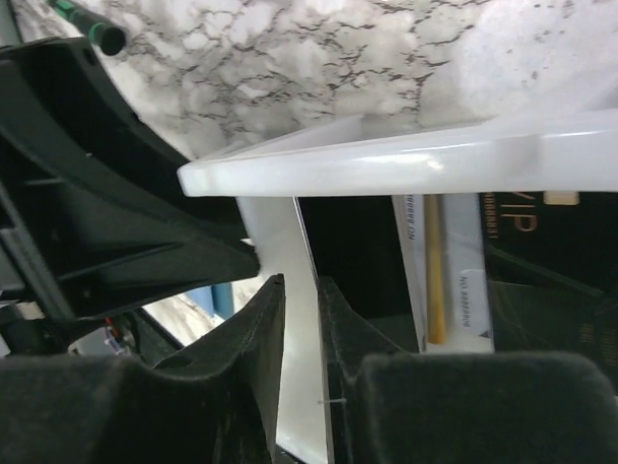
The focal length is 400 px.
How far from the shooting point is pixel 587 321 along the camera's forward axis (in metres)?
0.124

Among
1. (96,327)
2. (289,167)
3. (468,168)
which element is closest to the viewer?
(468,168)

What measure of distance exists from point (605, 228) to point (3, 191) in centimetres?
18.9

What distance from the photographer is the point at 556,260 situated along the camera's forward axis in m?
0.123

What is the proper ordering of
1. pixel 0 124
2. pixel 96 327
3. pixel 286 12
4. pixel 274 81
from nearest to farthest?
pixel 0 124, pixel 286 12, pixel 274 81, pixel 96 327

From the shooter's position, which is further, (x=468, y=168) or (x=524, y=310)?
(x=524, y=310)

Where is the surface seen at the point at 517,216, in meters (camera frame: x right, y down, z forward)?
(0.066, -0.005, 0.125)

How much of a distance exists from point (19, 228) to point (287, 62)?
128 millimetres

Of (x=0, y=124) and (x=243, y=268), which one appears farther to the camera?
(x=243, y=268)

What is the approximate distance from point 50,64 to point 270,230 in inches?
4.59

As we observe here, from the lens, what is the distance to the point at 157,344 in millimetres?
510

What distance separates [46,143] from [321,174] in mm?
104

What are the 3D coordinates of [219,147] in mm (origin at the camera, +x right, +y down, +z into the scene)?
(-55, -52, 247)

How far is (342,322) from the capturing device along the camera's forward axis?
0.315 feet

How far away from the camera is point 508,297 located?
5.49 inches

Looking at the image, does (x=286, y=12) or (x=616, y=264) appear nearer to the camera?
(x=616, y=264)

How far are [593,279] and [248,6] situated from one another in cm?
18.1

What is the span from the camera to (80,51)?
17.2 cm

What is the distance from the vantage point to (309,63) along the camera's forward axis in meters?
0.177

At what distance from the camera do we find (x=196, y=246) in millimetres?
172

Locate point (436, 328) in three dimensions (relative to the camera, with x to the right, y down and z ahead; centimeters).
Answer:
(5.4, 4.0, 16.5)

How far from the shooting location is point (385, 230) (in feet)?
0.496

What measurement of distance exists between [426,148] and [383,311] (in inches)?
4.07
